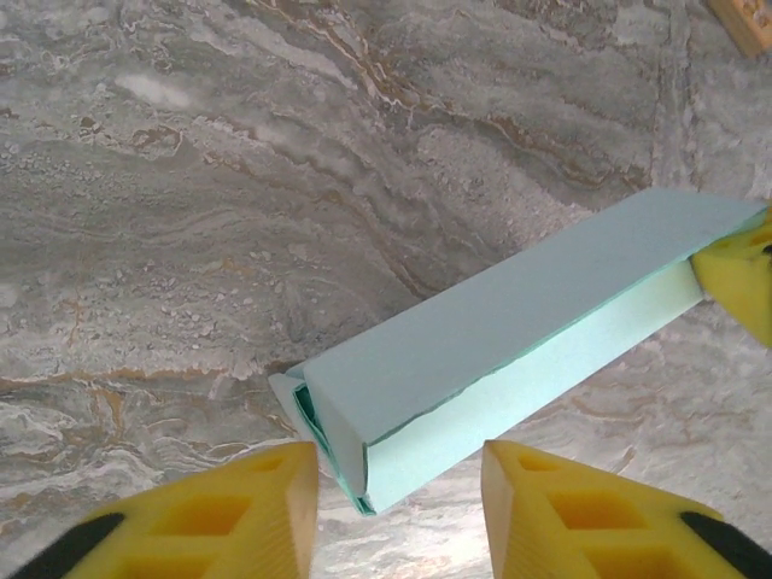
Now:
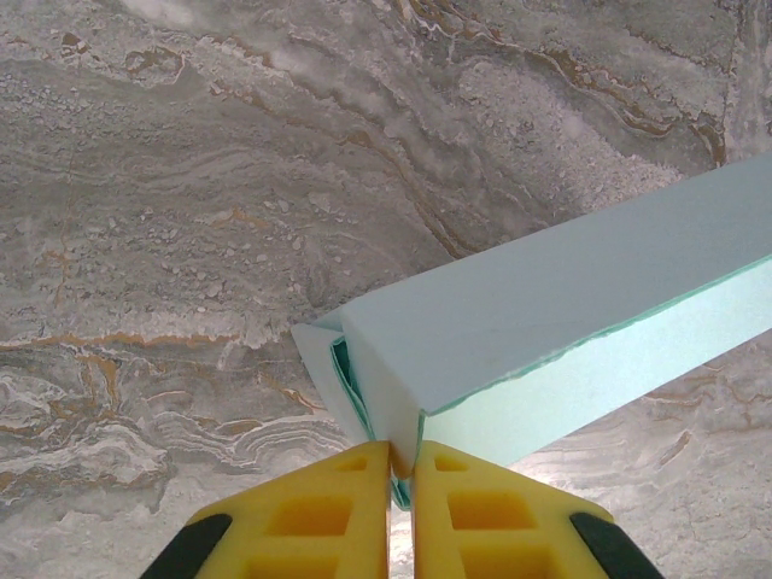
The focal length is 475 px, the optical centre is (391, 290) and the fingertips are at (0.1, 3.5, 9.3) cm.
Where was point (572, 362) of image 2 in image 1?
[479, 390]
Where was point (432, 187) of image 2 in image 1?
[395, 236]
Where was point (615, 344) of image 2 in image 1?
[512, 371]
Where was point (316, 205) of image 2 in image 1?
[295, 254]
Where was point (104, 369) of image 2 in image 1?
[110, 400]
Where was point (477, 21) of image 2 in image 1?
[431, 95]
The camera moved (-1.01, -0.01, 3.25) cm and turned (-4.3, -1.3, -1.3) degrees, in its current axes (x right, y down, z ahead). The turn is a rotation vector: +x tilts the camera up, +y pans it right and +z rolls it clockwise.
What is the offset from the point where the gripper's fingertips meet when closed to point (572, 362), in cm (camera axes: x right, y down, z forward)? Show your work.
Same point in image 1: (479, 390)
Lens distortion: small
Corrected for the turn = (479, 390) rotated by (4.3, 1.3, 1.3) degrees = (487, 356)
Disparity in x = 487 - 572 = -85 px
Pixels from centre = 487 - 391 = 96 px
Depth = (focal length · move right - pixels from centre · move ahead) / disparity = (475 · (-1.01) - 96 · 3.25) / (-85) = (-479.75 - 312) / (-85) = -791.75 / (-85) = 9.3 cm
Right of the camera = (x - centre x) · depth / focal length = (572 - 391) · 9.3 / 475 = 3.5 cm
Down from the camera = (y - centre y) · depth / focal length = (362 - 290) · 9.3 / 475 = 1.4 cm
From the fingertips = (right, down, depth) - fingertips = (3.5, 1.4, 9.3) - (0.1, 3.5, 9.3) = (3.4, -2.1, 0.0) cm
Would the fingertips close on that exact spot? no
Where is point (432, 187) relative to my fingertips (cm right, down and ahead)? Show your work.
Same point in image 1: (395, 236)
Lens distortion: small
Corrected for the turn = (395, 236) rotated by (4.3, 1.3, 1.3) degrees = (408, 200)
Disparity in x = 408 - 432 = -24 px
Pixels from centre = 408 - 391 = 17 px
Depth = (focal length · move right - pixels from centre · move ahead) / disparity = (475 · (-1.01) - 17 · 3.25) / (-24) = (-479.75 - 55.25) / (-24) = -535 / (-24) = 22.3 cm
Right of the camera = (x - centre x) · depth / focal length = (432 - 391) · 22.3 / 475 = 1.9 cm
Down from the camera = (y - centre y) · depth / focal length = (187 - 290) · 22.3 / 475 = -4.8 cm
From the fingertips = (right, down, depth) - fingertips = (1.9, -4.8, 22.3) - (0.1, 3.5, 9.3) = (1.8, -8.3, 13.0) cm
Would the fingertips close on that exact spot? no
